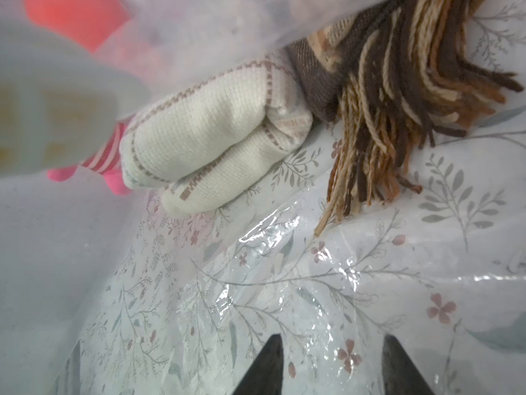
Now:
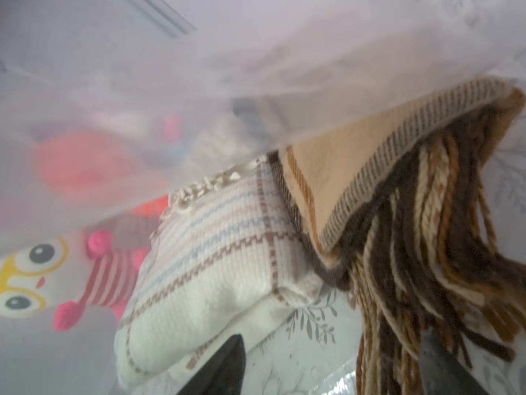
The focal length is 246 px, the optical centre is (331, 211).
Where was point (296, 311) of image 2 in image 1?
[282, 164]
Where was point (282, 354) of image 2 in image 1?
[265, 202]
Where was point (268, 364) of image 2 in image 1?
[251, 212]
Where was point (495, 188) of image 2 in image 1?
[474, 48]
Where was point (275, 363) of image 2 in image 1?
[258, 210]
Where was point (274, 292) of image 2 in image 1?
[265, 126]
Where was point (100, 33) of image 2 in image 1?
out of view
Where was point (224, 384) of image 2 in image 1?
on the gripper
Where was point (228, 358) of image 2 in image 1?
on the gripper
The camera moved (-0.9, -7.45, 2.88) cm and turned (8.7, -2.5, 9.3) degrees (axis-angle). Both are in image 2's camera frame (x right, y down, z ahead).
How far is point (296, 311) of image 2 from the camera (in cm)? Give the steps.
Same point in image 1: (282, 164)
Lens distortion: small, but non-square pixels can throw off triangulation
Depth ~ 21.3 cm
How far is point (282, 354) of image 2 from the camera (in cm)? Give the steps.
Same point in image 1: (265, 202)
Lens distortion: small, but non-square pixels can throw off triangulation
Depth ~ 20.6 cm
